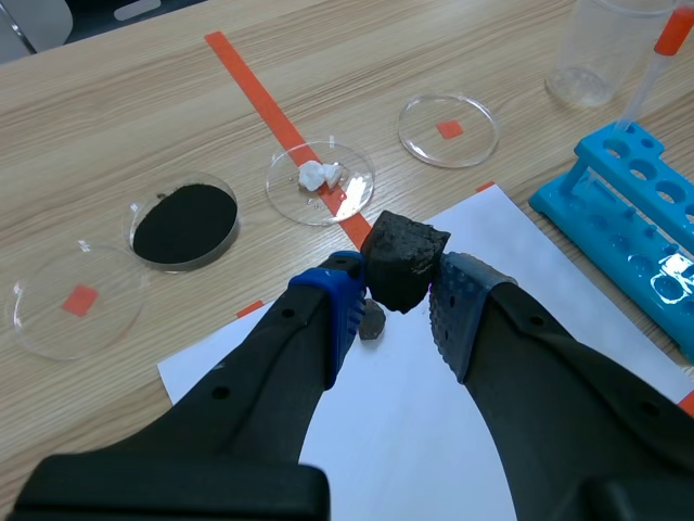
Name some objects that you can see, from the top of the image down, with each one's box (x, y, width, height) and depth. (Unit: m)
1. clear plastic cup: [547, 0, 130, 106], 0.353 m
2. orange tape strip: [205, 31, 166, 218], 0.335 m
3. clear petri dish: [398, 94, 102, 74], 0.388 m
4. orange tape strip: [436, 120, 28, 20], 0.389 m
5. blue test tube rack: [529, 124, 165, 239], 0.324 m
6. clear petri dish: [266, 139, 109, 87], 0.353 m
7. white chunk: [298, 161, 27, 30], 0.343 m
8. white chunk: [322, 164, 18, 25], 0.346 m
9. clear petri dish: [123, 173, 117, 101], 0.339 m
10. black powder: [132, 183, 105, 82], 0.329 m
11. white paper sheet: [158, 187, 536, 334], 0.259 m
12. clear petri dish: [10, 241, 136, 119], 0.300 m
13. orange tape strip: [62, 284, 37, 33], 0.300 m
14. small dark stone: [359, 298, 27, 42], 0.279 m

